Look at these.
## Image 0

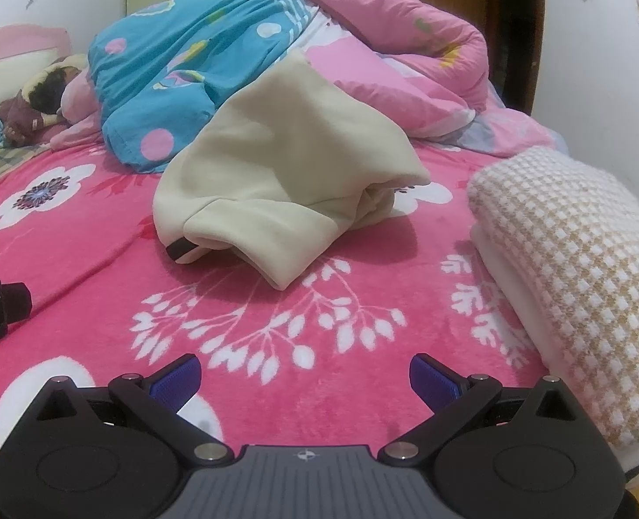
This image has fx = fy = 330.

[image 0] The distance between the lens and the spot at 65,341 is 20.5 cm.
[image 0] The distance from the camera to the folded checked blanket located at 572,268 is 17.7 cm.
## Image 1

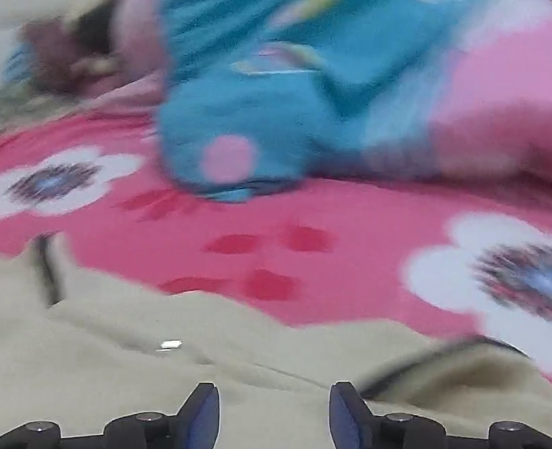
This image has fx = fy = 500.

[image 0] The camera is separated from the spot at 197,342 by 22.4 cm.
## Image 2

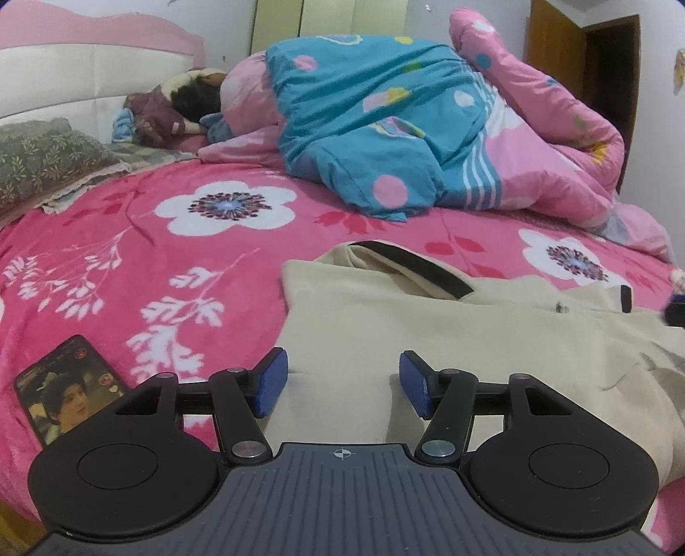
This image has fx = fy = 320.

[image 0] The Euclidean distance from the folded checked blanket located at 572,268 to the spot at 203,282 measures 29.8 cm.
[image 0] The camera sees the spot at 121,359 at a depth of 20.2 cm.
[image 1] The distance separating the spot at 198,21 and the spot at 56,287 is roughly 62.2 cm.
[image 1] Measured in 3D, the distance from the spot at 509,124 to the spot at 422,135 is 10.1 cm.
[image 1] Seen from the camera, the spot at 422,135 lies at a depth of 55.0 cm.
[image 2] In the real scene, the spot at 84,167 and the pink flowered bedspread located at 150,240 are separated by 37.1 cm, point to point.
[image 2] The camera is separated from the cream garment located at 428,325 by 21.6 cm.
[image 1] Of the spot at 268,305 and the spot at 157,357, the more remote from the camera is the spot at 268,305.
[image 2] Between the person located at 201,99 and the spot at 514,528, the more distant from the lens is the person located at 201,99.
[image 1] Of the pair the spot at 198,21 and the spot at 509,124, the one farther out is the spot at 198,21.
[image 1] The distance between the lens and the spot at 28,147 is 82.6 cm.
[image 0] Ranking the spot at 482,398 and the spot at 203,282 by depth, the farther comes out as the spot at 203,282.
